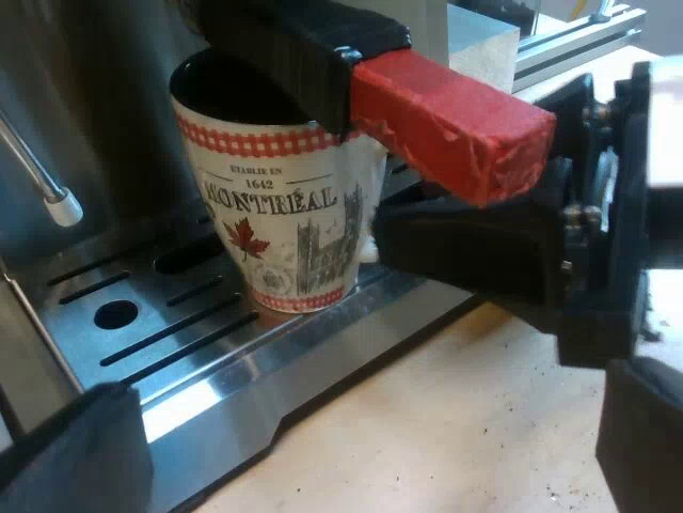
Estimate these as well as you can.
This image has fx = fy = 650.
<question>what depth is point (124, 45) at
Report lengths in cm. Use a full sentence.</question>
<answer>The camera sees point (124, 45) at a depth of 29.1 centimetres.</answer>
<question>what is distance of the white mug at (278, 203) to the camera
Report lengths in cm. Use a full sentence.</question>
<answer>By my estimate, the white mug at (278, 203) is 22.9 centimetres from the camera.</answer>
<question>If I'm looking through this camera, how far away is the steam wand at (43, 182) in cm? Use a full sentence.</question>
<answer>The depth of the steam wand at (43, 182) is 28.6 centimetres.</answer>
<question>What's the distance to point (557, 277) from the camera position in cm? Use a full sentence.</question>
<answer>From the viewpoint of this photo, point (557, 277) is 18.2 centimetres away.</answer>
